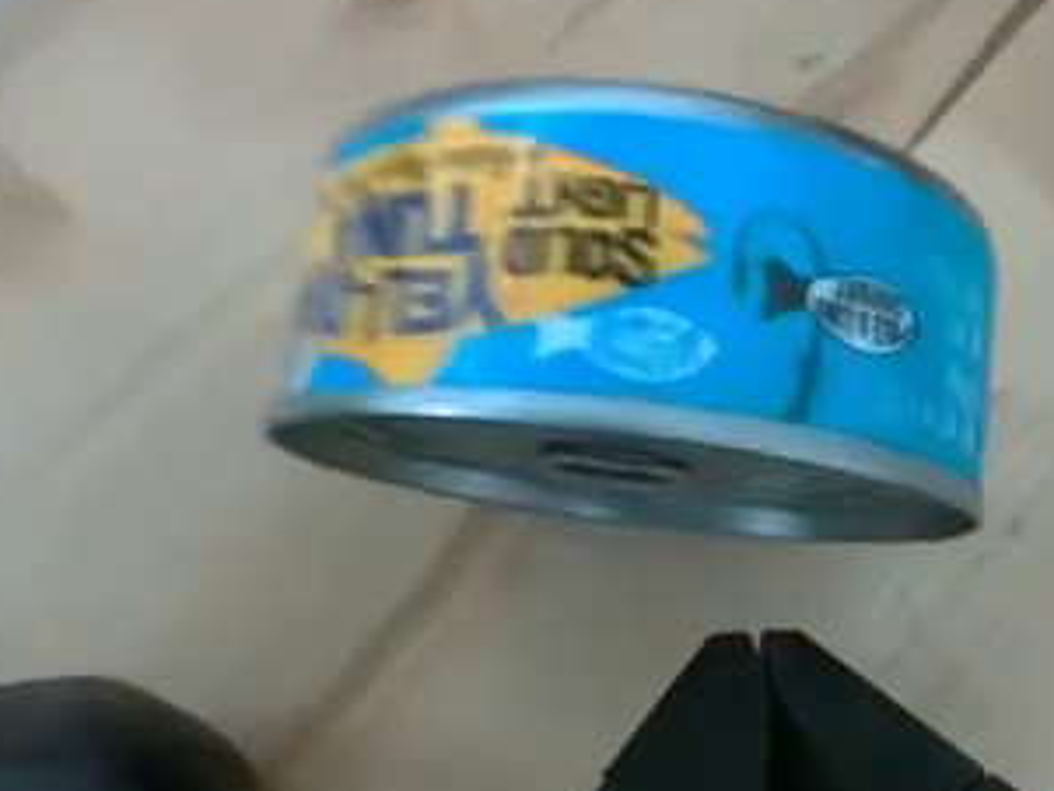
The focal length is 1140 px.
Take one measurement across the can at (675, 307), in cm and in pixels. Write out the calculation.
Real size ≈ 6.9 cm
Endpoints: (309, 267), (987, 342)
Size in the image = √((987 − 309)² + (342 − 267)²) = 682 px
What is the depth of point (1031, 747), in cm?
18.3
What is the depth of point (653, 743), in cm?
8.0
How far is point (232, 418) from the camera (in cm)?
18.1
